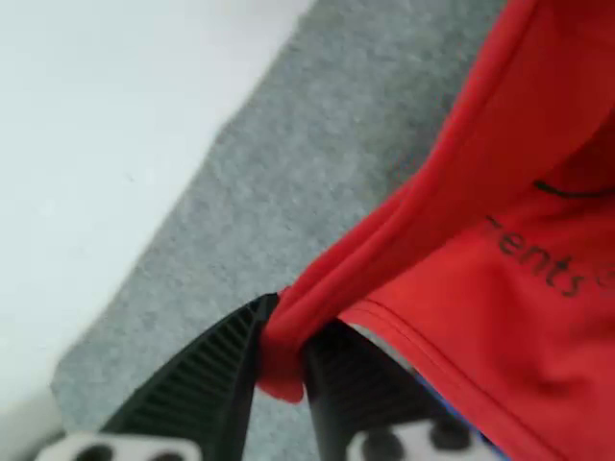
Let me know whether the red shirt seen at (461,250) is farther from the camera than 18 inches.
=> No.
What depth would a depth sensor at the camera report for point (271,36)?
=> Approx. 13.3 inches.
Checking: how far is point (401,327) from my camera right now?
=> Approx. 9.6 inches.
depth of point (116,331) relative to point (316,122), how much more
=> Approx. 4.9 inches.
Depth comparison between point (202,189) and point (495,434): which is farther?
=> Point (202,189).
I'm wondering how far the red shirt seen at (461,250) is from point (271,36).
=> Approx. 8.8 inches.
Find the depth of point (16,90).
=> Approx. 10.7 inches.
